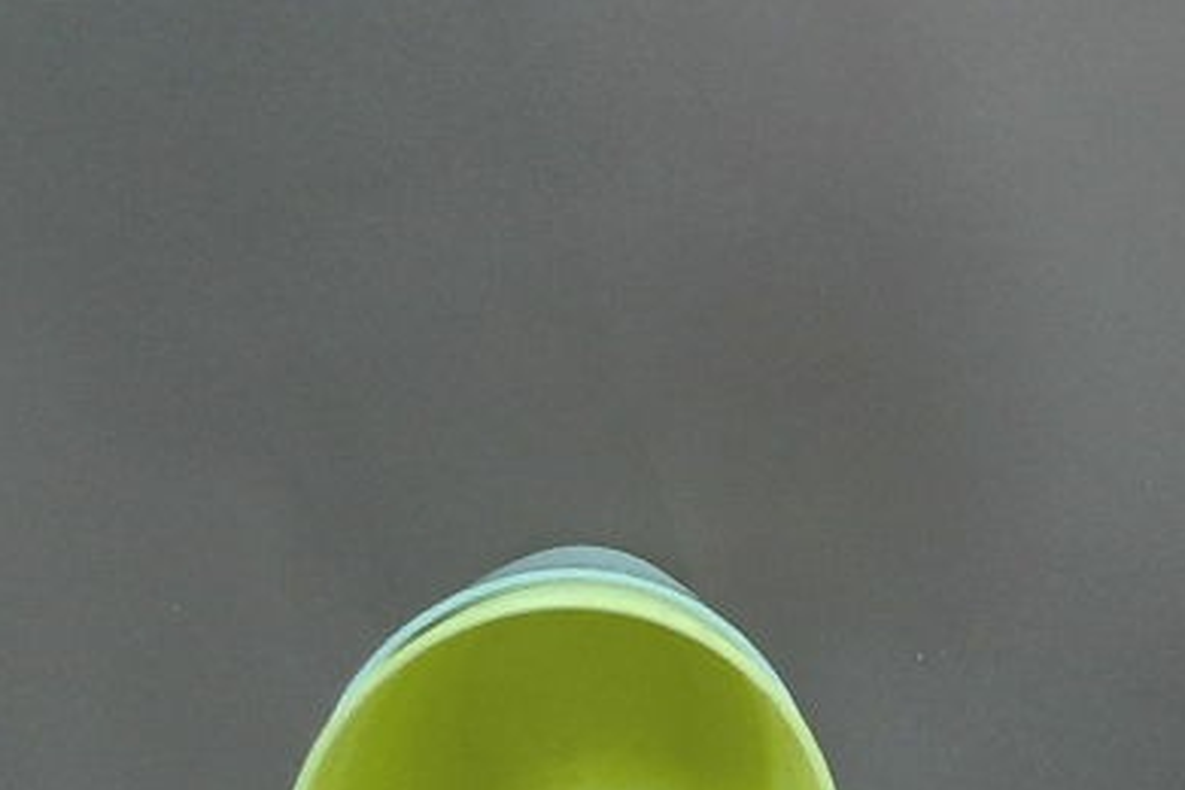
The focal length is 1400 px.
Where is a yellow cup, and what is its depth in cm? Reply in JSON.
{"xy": [563, 782], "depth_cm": 24.9}
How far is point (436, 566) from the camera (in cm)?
29.3
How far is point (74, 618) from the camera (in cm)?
29.0
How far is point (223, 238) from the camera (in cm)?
29.7
